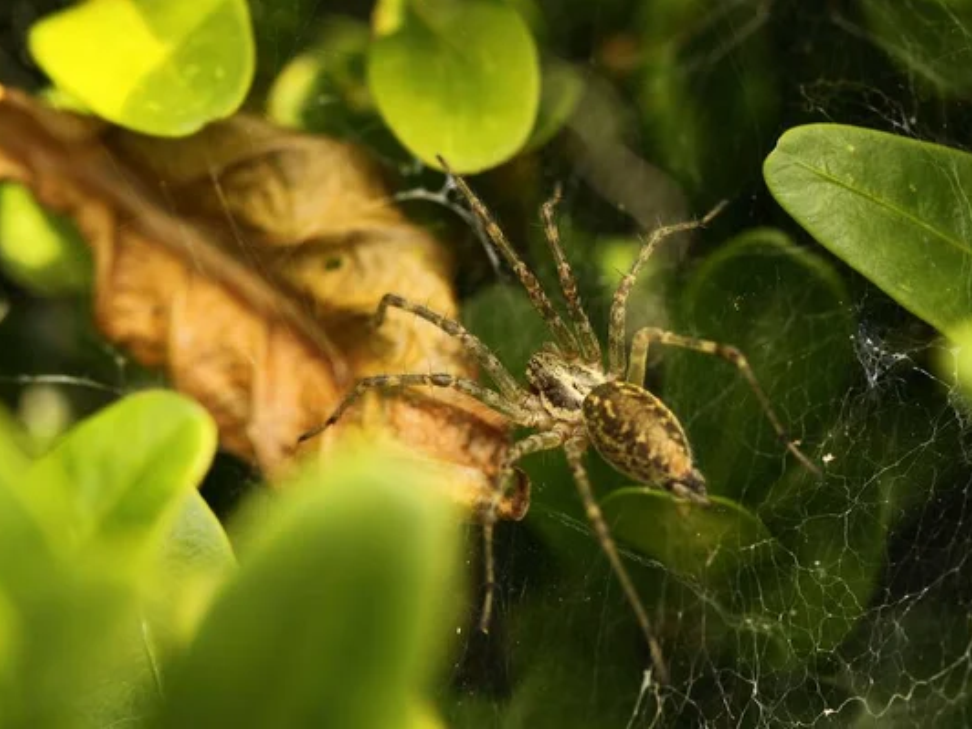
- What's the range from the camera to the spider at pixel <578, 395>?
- ~14.7cm
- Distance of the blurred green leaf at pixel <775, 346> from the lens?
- ~13.0cm
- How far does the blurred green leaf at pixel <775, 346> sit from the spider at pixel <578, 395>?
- ~2.3cm
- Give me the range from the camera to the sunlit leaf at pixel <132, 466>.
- ~9.8cm
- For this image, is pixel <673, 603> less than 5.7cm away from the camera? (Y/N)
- N
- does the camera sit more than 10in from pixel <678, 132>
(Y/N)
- N
